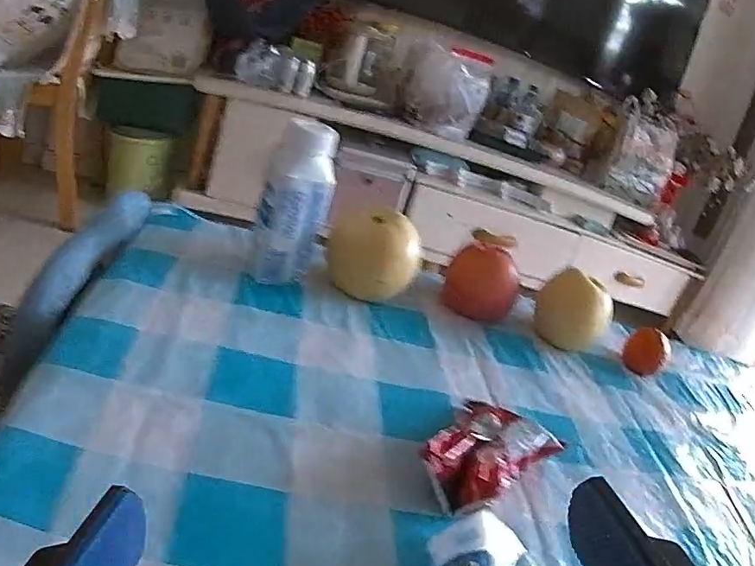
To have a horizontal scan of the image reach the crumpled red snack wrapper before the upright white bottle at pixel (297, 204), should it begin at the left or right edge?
Right.

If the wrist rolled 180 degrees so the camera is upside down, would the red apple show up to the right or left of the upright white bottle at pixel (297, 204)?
Left.

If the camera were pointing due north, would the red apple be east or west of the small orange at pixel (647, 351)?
West.

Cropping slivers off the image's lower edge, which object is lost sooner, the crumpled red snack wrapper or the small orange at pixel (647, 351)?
The crumpled red snack wrapper.

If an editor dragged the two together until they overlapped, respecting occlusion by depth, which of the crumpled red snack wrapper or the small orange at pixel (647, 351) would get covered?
The small orange.

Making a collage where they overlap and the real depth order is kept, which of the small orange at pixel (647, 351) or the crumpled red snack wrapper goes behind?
The small orange.

